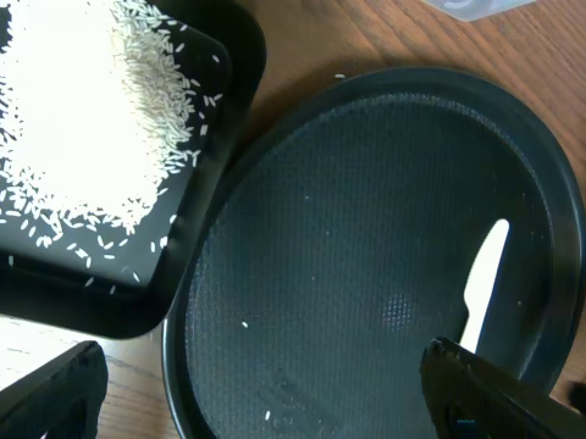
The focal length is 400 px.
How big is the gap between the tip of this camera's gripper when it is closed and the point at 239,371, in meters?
0.20

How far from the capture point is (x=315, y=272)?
286 mm

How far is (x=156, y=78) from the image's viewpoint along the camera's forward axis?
0.737ft

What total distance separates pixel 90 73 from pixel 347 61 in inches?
6.34

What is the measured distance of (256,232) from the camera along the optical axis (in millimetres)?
264

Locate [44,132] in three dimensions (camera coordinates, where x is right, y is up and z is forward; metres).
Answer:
(-0.137, 0.048, 0.208)

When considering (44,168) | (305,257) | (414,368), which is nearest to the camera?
(44,168)

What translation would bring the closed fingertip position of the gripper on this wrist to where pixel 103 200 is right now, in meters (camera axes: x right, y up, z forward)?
(-0.104, 0.045, 0.131)

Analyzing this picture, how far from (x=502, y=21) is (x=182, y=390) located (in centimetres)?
35.6

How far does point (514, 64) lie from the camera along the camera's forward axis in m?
0.32

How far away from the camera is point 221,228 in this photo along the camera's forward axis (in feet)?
0.84

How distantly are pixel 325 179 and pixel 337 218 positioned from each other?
0.03m

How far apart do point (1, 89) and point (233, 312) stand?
188mm

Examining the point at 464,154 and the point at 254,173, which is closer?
the point at 254,173

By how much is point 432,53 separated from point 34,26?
255 mm

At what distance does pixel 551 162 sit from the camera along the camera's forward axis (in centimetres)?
34.5

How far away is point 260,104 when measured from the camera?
0.25m

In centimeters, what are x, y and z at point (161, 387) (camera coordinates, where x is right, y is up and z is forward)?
(-8.9, -11.4, 26.3)

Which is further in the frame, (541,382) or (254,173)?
(541,382)

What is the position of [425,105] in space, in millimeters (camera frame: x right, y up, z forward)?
(95, 83, 293)

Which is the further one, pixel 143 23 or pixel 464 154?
pixel 464 154

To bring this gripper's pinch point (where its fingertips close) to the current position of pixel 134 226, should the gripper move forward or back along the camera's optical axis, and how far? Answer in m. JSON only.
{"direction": "forward", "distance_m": 0.140}

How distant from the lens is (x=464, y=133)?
311 millimetres

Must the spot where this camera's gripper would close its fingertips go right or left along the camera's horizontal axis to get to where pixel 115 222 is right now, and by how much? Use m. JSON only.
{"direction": "left", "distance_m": 0.099}

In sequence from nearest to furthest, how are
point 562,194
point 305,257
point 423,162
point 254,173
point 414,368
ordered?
point 254,173 < point 305,257 < point 423,162 < point 414,368 < point 562,194

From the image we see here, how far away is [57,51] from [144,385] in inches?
8.32

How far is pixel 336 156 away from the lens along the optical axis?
27.6cm
